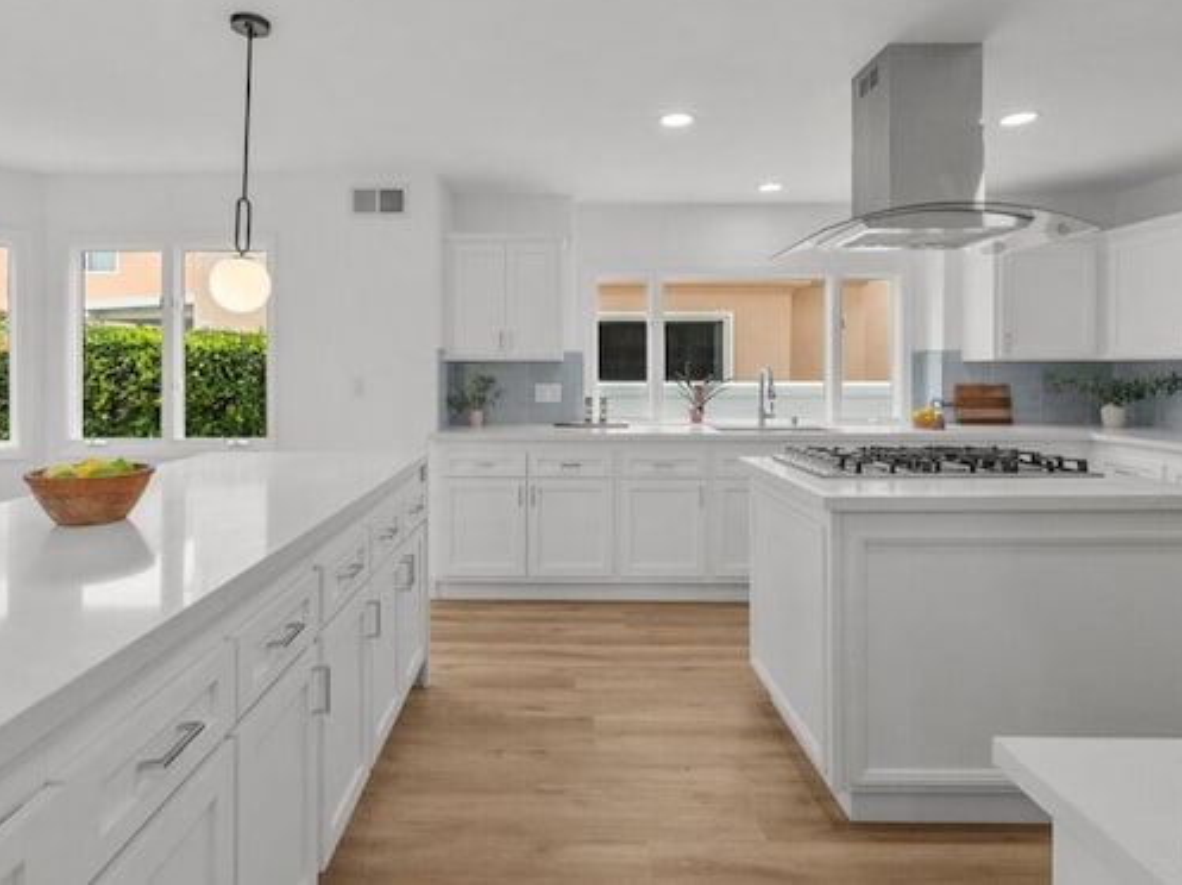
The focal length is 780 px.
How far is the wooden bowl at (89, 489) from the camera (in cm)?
169.9
